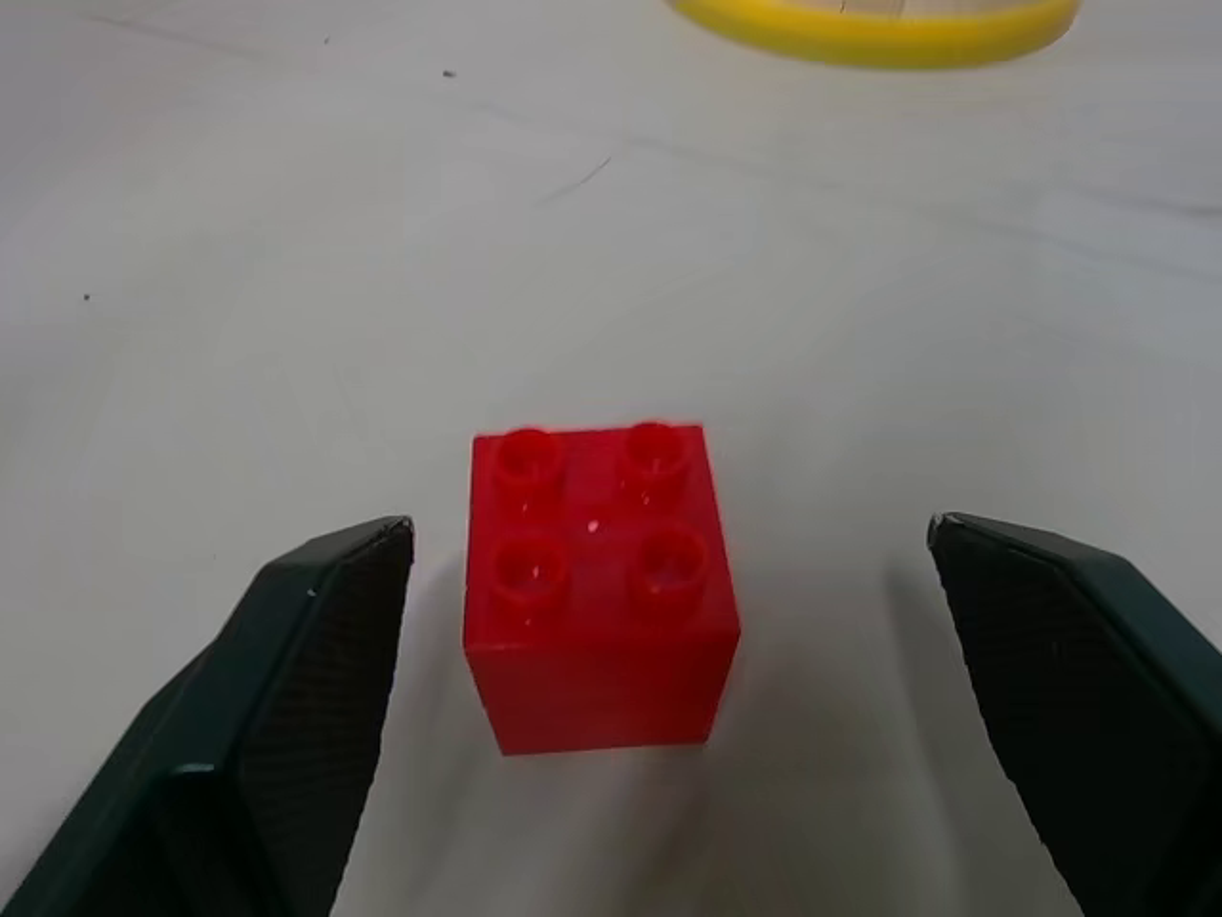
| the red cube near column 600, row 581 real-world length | 42 millimeters. |
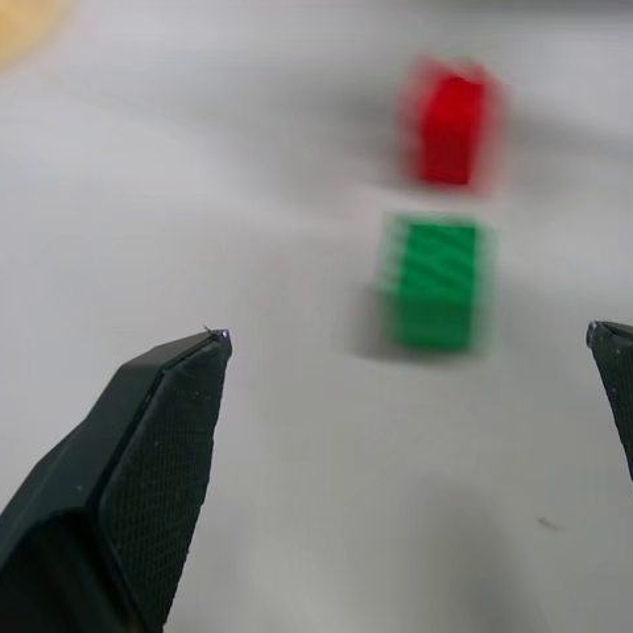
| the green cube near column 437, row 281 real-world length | 44 millimeters. |
